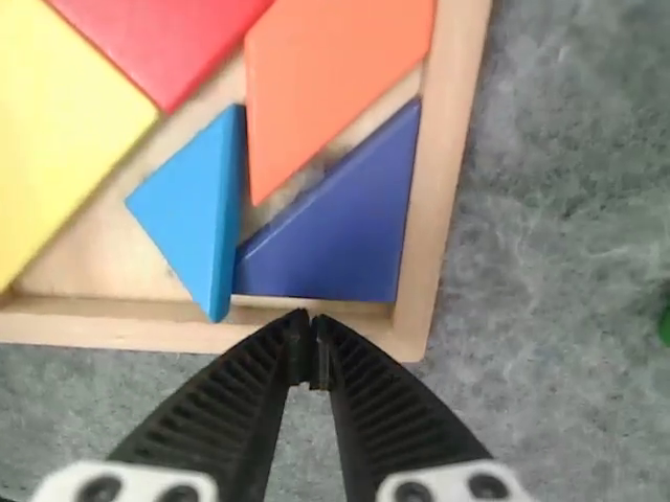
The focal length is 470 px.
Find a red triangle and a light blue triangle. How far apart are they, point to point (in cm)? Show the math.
Red triangle: pixel (158, 36), depth ≈ 9.6 cm
Light blue triangle: pixel (200, 209), depth ≈ 10.9 cm
Gap across the image ≈ 3.4 cm
Depth gap = 10.9 - 9.6 = 1.3 cm
Distance = sqrt(gap across the image^2 + depth gap^2) = sqrt(3.4^2 + 1.3^2) = 3.6 cm
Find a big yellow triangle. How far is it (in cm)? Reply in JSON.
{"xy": [52, 126], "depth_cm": 10.5}
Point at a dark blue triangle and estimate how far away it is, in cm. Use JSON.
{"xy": [340, 235], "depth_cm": 11.8}
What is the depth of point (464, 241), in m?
0.12
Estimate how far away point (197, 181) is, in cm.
10.7
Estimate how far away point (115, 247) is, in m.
0.13
